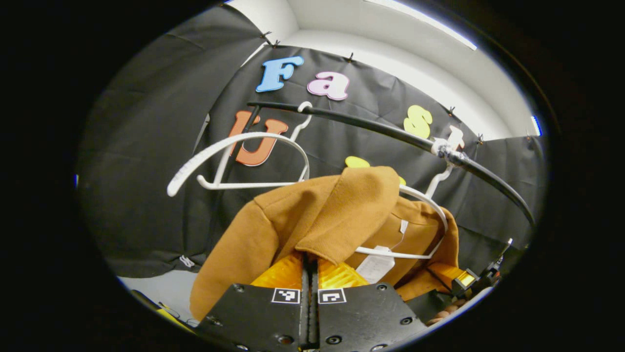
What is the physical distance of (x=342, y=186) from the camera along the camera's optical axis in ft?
0.402

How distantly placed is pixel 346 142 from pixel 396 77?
651 mm

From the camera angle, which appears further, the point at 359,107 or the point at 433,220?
the point at 359,107

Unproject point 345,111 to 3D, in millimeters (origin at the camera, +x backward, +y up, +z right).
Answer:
(-669, 361, 161)

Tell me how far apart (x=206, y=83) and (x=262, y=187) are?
0.704 m

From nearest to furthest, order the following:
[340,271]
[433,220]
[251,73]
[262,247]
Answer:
[340,271] → [262,247] → [433,220] → [251,73]

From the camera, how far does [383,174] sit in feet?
0.406

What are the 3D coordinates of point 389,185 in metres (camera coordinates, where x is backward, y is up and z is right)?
(-0.119, -0.007, 0.065)

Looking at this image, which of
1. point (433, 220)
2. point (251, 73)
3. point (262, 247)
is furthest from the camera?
point (251, 73)

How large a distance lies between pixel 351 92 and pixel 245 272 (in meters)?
0.862

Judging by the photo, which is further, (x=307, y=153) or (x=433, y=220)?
(x=307, y=153)

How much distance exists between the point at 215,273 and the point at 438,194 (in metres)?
0.938

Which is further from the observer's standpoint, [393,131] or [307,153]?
[307,153]

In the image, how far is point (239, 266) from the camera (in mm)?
111

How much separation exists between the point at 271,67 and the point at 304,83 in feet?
0.895

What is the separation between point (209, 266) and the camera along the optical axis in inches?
4.18

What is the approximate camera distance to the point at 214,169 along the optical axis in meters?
0.674

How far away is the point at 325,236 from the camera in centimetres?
10.4

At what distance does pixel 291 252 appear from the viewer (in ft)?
0.381

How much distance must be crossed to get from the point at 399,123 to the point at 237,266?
85.2cm

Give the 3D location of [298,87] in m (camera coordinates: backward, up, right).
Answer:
(-0.679, 0.531, -0.072)

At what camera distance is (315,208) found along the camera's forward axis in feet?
0.393

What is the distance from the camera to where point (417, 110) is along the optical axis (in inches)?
25.39
